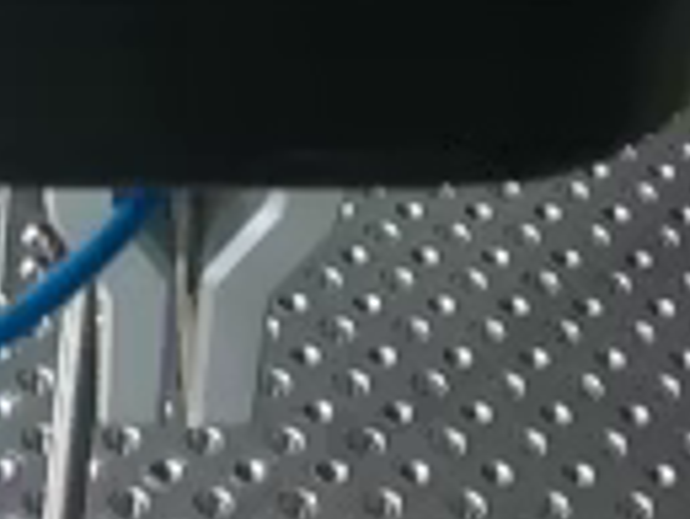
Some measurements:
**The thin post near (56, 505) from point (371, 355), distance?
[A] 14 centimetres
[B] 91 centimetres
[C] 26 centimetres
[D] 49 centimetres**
A

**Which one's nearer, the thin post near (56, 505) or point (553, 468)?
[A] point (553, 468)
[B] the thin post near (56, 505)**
B

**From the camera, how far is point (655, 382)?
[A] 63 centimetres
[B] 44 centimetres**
B

